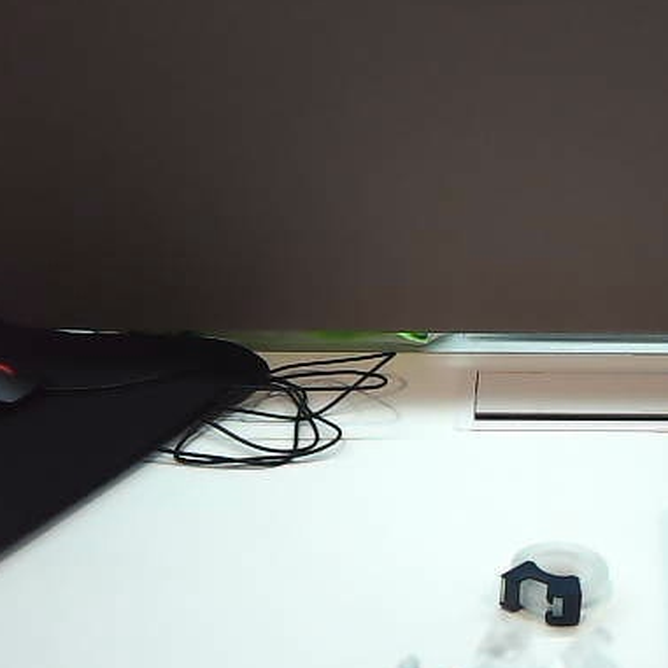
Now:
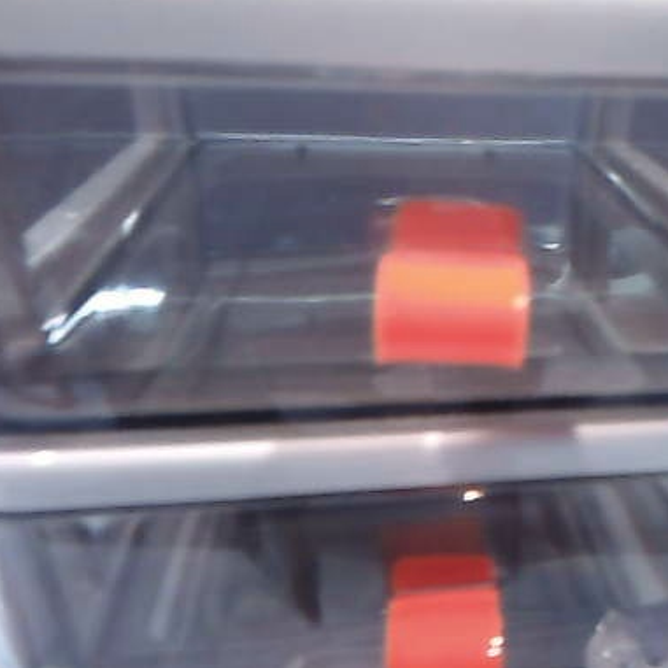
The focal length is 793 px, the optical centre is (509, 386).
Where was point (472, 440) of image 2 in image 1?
out of view
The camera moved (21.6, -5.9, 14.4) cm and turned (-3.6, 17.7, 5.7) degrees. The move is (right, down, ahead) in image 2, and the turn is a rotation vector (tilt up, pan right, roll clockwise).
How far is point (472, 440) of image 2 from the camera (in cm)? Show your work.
Same point in image 1: out of view, so can't triangulate
Depth ≈ 10.1 cm
